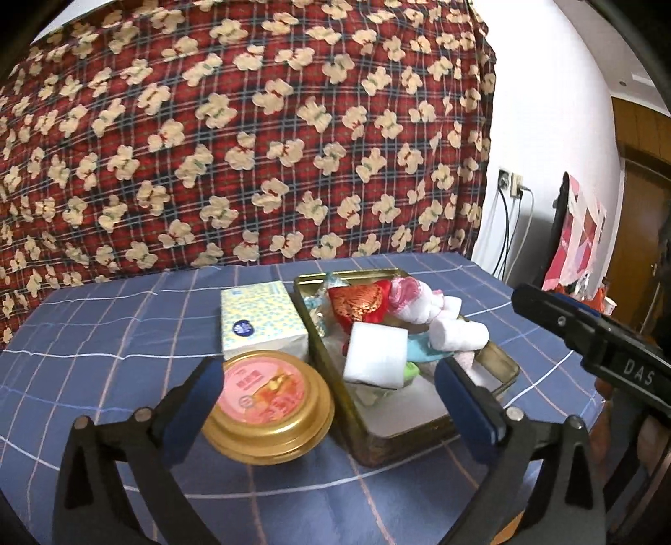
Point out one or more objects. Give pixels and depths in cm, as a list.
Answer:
- pink-white cloth [413,299]: 29.2 cm
- gold metal tin [501,366]: 24.7 cm
- rolled white towel [459,334]: 24.8 cm
- pink lid [268,400]: 18.6 cm
- yellow dotted tissue pack [262,320]: 27.7 cm
- white sponge block [376,354]: 21.8 cm

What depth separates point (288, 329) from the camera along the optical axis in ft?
0.88

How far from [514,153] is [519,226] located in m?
0.28

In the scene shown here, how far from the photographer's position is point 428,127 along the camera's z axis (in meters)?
0.51

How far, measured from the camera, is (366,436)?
16.5 cm

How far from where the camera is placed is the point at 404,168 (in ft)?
1.83

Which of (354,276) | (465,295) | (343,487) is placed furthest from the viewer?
(465,295)

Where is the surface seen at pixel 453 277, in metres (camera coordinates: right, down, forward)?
(0.296, -0.022, 0.556)

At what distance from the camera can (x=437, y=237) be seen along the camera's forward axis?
689 millimetres

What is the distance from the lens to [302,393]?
195 mm

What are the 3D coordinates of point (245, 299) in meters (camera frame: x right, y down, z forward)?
(-0.106, 0.016, 0.315)

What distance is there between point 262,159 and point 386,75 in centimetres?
35.5

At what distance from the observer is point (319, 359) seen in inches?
10.08

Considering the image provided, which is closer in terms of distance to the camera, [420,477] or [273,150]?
[420,477]

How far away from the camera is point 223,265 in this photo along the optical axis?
54.2 centimetres

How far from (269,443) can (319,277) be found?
0.28 metres

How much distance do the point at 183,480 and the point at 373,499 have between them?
0.16 meters

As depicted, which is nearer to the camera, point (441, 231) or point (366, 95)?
point (366, 95)
